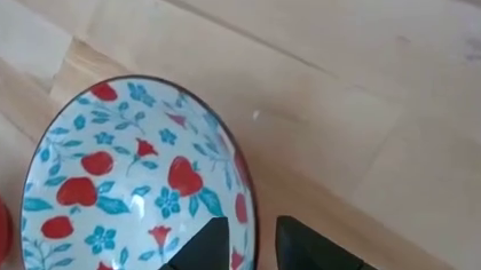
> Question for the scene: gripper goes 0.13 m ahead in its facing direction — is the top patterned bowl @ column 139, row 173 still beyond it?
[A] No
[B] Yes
[A] No
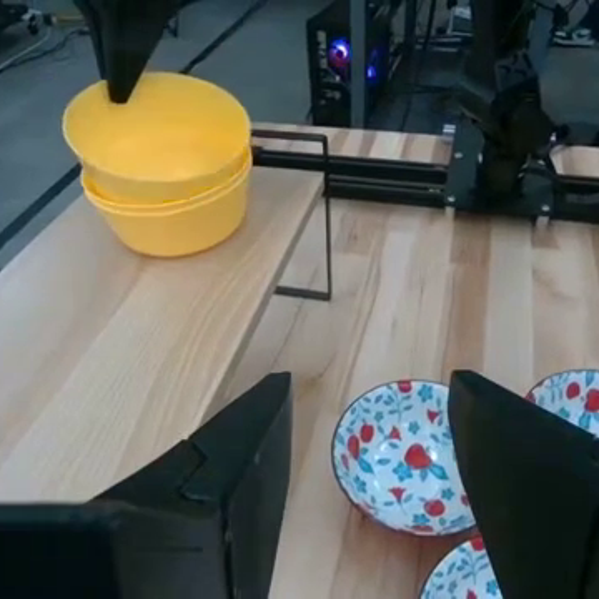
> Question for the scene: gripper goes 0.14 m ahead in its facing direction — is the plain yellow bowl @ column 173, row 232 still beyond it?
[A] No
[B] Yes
[B] Yes
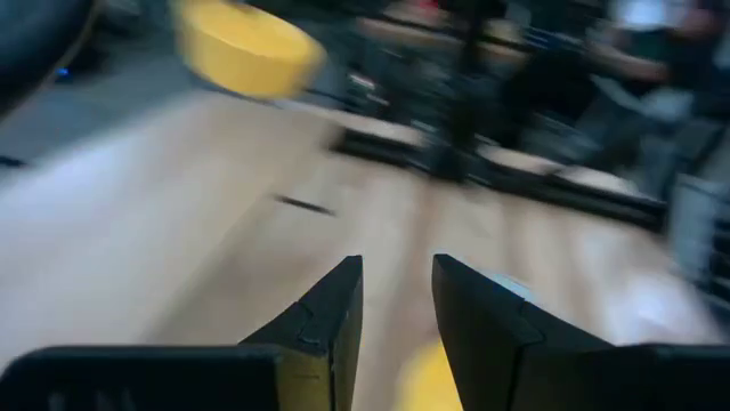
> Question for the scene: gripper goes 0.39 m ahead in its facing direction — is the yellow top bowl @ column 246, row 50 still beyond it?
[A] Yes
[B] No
[B] No
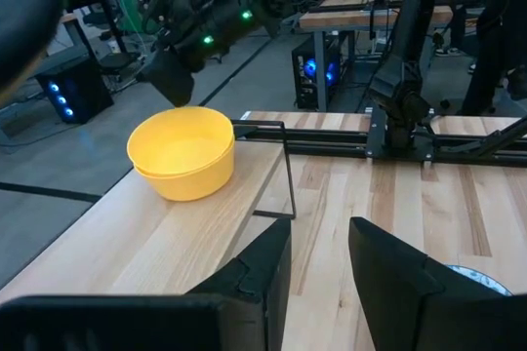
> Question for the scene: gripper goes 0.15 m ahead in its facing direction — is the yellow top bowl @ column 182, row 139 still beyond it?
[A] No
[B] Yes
[B] Yes
